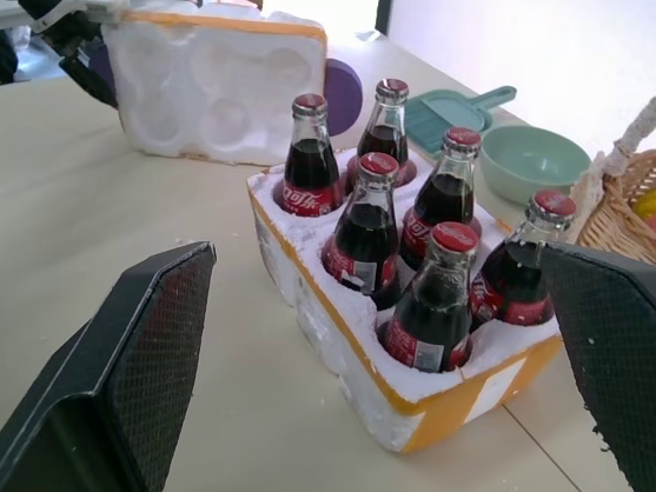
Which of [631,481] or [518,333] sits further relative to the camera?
[518,333]

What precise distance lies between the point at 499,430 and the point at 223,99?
0.443 meters

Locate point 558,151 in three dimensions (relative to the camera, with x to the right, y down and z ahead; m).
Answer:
(0.303, -0.125, 0.615)

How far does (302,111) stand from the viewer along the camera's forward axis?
1.176 ft

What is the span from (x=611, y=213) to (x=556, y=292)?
1.290 ft

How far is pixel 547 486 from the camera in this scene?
0.345 m

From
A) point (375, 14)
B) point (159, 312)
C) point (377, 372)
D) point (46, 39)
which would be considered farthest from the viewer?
point (375, 14)

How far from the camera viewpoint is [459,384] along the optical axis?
0.291 m

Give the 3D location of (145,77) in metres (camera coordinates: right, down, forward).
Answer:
(-0.209, -0.193, 0.513)

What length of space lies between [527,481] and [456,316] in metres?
0.158

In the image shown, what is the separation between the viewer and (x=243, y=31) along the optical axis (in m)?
0.483

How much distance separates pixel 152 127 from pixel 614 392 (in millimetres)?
573

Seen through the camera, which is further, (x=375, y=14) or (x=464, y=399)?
(x=375, y=14)

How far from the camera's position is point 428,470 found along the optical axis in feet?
1.135

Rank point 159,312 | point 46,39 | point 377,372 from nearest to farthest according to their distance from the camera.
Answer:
point 159,312
point 377,372
point 46,39

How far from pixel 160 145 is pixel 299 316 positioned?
0.313 meters

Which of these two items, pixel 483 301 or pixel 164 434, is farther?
pixel 483 301

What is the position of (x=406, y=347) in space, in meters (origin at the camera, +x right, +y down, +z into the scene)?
(0.050, 0.065, 0.300)

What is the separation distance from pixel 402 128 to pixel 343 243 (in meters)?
0.146

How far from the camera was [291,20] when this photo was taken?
49.2cm

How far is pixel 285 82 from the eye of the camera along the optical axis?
529mm

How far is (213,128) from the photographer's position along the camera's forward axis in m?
0.562

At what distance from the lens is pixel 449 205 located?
1.180ft
